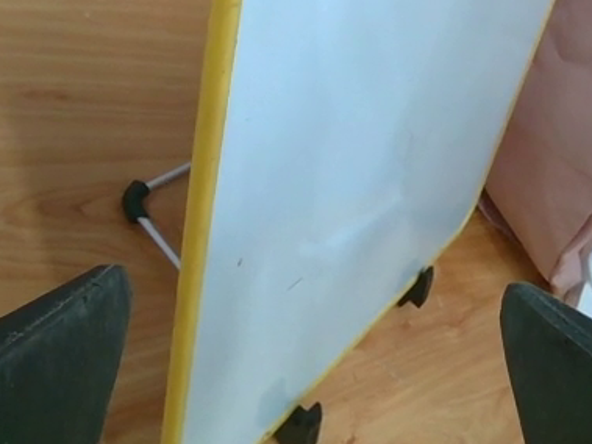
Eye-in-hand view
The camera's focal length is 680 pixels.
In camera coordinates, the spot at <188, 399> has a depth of 24.0 cm.
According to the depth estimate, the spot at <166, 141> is 41.1 cm from the camera.
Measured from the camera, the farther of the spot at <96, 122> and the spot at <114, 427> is the spot at <96, 122>.
